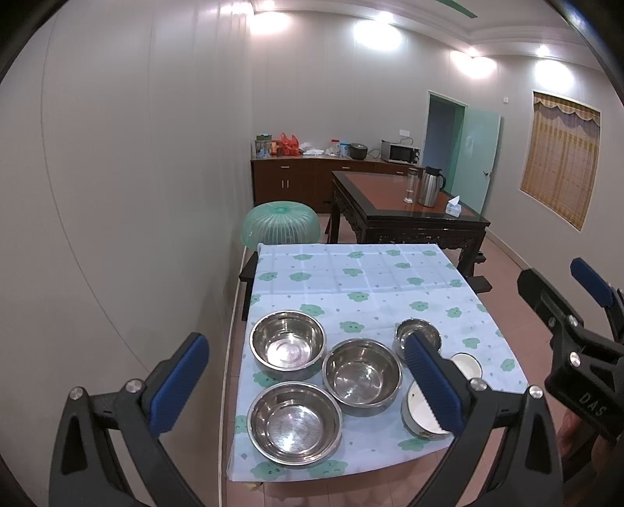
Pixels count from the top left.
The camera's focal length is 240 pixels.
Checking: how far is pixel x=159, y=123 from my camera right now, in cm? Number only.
52.3
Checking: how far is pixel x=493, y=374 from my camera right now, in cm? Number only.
45.9
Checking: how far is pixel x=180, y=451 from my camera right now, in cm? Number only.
50.1
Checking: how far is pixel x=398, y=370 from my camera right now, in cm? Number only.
46.2
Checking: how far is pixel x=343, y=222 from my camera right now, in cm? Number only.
282.6
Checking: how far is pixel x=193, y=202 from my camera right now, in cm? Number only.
88.8
